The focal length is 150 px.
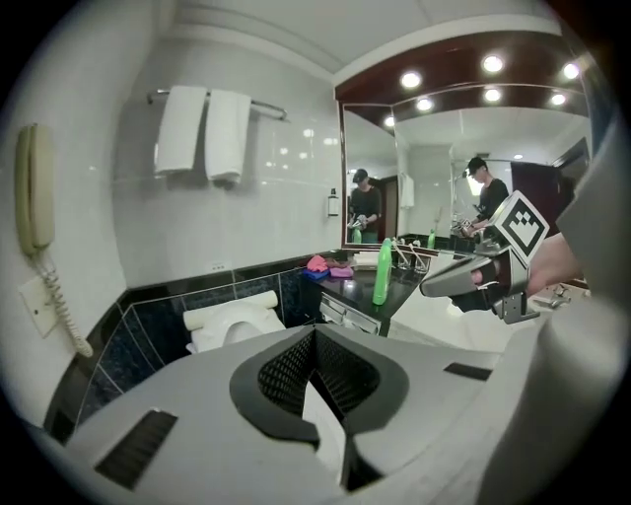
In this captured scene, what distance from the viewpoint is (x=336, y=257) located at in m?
0.998

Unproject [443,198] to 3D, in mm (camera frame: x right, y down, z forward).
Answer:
(1830, -703, 1644)

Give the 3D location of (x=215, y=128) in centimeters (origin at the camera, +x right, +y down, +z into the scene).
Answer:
(-34.9, -42.7, 38.4)

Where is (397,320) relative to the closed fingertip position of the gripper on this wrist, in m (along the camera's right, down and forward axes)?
(0.266, 0.180, 0.307)

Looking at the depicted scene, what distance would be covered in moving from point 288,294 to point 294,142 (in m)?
0.829

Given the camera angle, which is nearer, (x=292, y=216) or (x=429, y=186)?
(x=292, y=216)

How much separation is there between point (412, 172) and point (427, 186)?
311 millimetres

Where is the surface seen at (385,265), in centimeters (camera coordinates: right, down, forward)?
(24.6, 6.0, 48.0)

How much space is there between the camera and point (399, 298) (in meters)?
0.544

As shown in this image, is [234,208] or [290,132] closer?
[234,208]

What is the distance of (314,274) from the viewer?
75.4cm

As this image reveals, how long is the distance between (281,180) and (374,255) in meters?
0.718

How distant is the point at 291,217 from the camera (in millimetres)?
750

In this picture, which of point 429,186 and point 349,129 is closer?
point 349,129

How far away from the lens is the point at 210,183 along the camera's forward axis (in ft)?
1.614

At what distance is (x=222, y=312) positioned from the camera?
408 mm

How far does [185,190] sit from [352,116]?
114.4 cm

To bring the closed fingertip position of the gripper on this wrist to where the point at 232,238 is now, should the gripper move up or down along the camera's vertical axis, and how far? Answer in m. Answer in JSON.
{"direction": "up", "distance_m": 0.097}

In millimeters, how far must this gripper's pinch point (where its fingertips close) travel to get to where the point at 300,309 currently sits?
840

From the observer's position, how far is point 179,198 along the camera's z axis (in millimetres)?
430

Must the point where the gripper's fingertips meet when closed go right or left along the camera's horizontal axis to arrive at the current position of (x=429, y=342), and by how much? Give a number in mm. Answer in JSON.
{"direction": "right", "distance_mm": 335}

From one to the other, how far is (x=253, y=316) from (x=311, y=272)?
1.255ft

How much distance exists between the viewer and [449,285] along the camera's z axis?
6.18 inches

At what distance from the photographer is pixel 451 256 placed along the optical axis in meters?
0.634

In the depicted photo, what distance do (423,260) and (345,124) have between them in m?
1.044

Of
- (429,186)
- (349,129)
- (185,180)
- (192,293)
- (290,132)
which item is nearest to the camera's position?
(185,180)

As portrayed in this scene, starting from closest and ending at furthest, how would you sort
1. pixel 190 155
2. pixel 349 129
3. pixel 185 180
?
1. pixel 190 155
2. pixel 185 180
3. pixel 349 129
